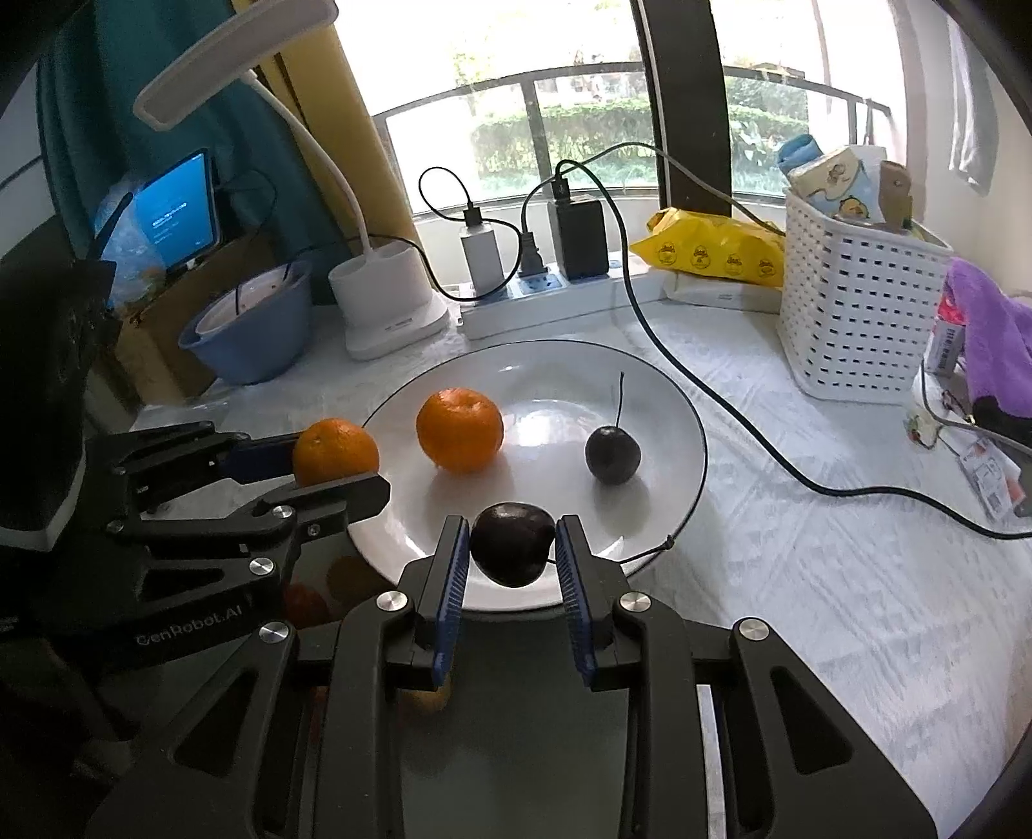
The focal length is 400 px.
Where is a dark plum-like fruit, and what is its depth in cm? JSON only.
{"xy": [513, 544], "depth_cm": 11.4}
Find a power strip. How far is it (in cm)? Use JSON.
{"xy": [542, 299], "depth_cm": 30.9}
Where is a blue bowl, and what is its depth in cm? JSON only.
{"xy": [257, 328], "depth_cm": 29.7}
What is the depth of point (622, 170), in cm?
149.2
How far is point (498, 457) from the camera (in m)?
0.211
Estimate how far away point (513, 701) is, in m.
0.122
